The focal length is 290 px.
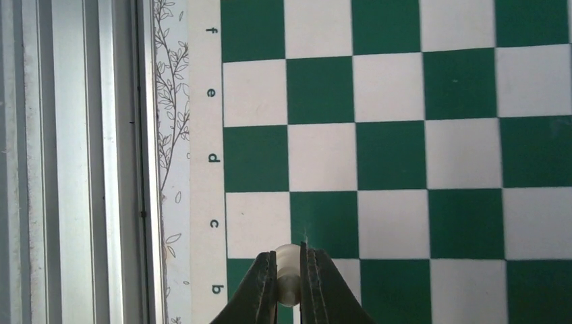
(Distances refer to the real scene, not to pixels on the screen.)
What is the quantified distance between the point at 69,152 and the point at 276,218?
13.1 cm

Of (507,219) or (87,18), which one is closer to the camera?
(507,219)

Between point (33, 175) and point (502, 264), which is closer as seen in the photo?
point (502, 264)

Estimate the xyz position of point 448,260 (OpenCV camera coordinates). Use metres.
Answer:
(0.086, 0.051, 0.153)

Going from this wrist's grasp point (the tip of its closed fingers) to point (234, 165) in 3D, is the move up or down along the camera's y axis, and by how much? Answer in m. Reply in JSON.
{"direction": "up", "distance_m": 0.033}

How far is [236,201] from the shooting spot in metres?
0.17

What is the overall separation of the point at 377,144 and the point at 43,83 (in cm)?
20.3

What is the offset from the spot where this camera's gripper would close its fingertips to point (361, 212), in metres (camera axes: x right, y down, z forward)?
(0.038, -0.008, 0.063)

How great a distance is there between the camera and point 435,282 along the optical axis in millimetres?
153

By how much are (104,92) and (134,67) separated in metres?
0.02

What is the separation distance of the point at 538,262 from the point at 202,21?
22.5 centimetres

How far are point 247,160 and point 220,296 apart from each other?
0.08m

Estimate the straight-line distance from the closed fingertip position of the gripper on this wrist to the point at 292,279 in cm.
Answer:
0.5

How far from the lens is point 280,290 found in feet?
0.29

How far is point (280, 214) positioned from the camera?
16.2cm

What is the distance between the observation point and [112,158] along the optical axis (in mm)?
171

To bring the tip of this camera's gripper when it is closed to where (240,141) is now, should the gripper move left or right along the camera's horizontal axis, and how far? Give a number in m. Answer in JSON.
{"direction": "left", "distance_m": 0.029}

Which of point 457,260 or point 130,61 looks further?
point 130,61

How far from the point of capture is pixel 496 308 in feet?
0.49

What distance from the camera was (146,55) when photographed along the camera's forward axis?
0.17 m

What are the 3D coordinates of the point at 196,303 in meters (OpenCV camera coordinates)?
(-0.052, 0.080, 0.166)

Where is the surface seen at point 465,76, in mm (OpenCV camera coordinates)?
(96, -47, 154)

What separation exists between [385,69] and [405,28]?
0.03 m

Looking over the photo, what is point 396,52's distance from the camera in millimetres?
158

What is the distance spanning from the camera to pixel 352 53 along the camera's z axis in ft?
0.53
